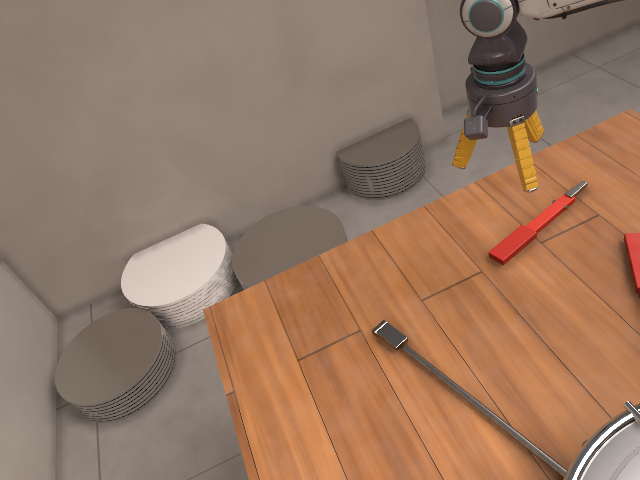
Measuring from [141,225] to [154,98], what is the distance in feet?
1.759

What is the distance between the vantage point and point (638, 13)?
276.2 centimetres

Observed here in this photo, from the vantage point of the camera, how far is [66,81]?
1877 millimetres

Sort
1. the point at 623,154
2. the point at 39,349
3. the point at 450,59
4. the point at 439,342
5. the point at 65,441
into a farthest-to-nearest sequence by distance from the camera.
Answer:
the point at 450,59
the point at 39,349
the point at 65,441
the point at 623,154
the point at 439,342

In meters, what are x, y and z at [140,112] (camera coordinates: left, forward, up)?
(0.634, 2.020, 0.450)

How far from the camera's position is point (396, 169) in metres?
2.288

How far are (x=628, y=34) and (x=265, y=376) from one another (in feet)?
8.782

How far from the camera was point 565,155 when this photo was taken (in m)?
1.169

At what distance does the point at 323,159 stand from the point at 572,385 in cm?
170.3

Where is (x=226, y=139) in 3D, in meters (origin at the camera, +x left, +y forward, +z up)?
(0.359, 2.193, 0.385)

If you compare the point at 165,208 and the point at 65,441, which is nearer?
the point at 65,441

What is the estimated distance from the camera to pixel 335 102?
7.410ft

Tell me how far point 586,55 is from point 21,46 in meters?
2.413

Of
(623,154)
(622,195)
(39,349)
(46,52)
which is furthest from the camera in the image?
(39,349)

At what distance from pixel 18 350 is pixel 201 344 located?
62.2 cm

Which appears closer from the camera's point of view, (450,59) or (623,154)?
(623,154)

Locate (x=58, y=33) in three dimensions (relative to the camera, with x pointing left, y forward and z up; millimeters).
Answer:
(817, 1788, 646)

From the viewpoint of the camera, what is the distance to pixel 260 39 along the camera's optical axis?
2.013m

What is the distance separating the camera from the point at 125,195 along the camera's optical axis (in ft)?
7.172

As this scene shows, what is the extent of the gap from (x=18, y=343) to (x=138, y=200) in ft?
2.167

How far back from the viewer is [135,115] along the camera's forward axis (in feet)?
6.627

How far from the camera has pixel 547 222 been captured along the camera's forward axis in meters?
1.042

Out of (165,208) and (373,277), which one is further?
(165,208)
